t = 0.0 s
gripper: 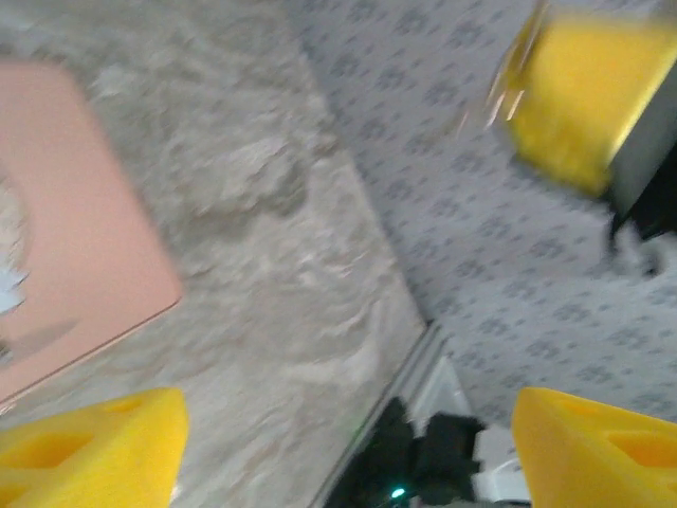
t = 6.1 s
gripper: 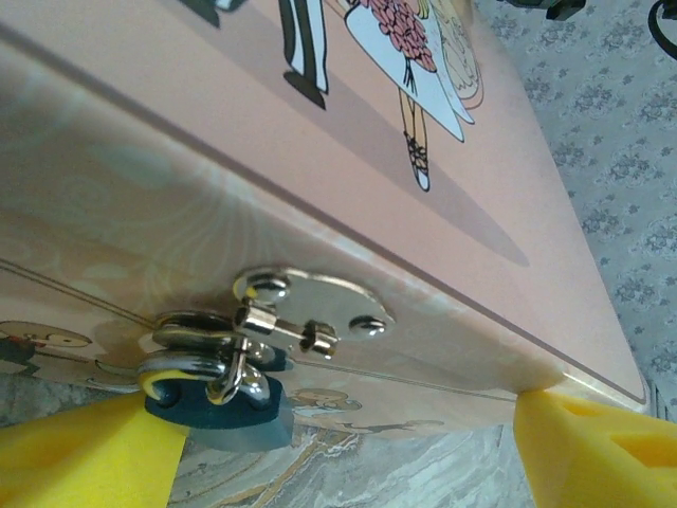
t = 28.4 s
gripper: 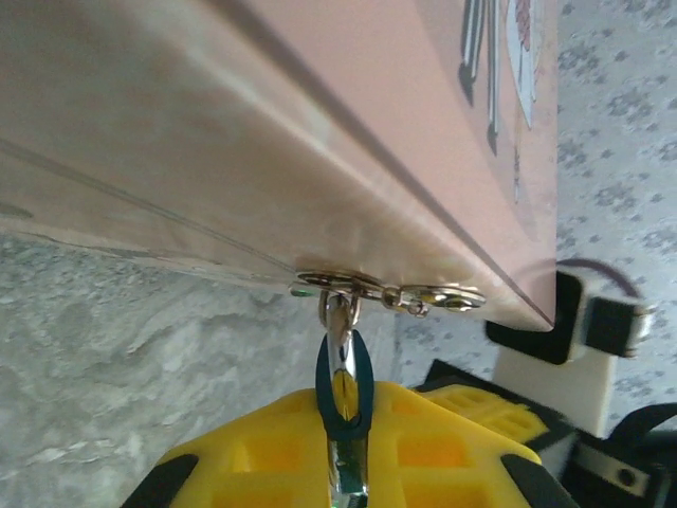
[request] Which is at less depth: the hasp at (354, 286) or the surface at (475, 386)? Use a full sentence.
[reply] Between the hasp at (354, 286) and the surface at (475, 386), the lens is nearest to the hasp at (354, 286).
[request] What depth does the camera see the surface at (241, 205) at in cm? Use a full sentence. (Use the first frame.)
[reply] Looking through the camera, the surface at (241, 205) is about 47.6cm away.
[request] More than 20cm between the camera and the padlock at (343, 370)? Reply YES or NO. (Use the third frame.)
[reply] NO.
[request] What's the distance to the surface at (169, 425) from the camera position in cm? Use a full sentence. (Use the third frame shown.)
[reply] The photo places the surface at (169, 425) at a depth of 15.8cm.
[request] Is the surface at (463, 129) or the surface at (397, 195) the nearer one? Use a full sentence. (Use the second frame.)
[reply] Depth-wise, of the surface at (463, 129) and the surface at (397, 195), the nearer is the surface at (397, 195).
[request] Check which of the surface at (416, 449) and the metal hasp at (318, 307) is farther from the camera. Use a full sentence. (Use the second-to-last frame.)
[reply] Out of the surface at (416, 449) and the metal hasp at (318, 307), the one further from the camera is the surface at (416, 449).
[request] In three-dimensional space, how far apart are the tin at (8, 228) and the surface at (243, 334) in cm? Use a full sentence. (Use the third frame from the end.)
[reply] The real-world distance between the tin at (8, 228) and the surface at (243, 334) is approximately 24.3cm.
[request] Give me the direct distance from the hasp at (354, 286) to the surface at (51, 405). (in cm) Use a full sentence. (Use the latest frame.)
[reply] The vector from the hasp at (354, 286) to the surface at (51, 405) has a length of 9.2cm.
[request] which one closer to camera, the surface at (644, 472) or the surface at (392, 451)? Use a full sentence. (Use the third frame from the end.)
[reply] Of the surface at (644, 472) and the surface at (392, 451), the shallower in depth is the surface at (644, 472).
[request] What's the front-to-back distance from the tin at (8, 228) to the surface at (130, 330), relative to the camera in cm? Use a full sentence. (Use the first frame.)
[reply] The depth gap between the tin at (8, 228) and the farther surface at (130, 330) is 3.6cm.
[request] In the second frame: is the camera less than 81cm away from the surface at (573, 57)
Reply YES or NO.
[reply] YES.
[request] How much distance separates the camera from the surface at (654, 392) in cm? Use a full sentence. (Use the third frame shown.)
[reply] In camera coordinates, the surface at (654, 392) has a depth of 61.9cm.
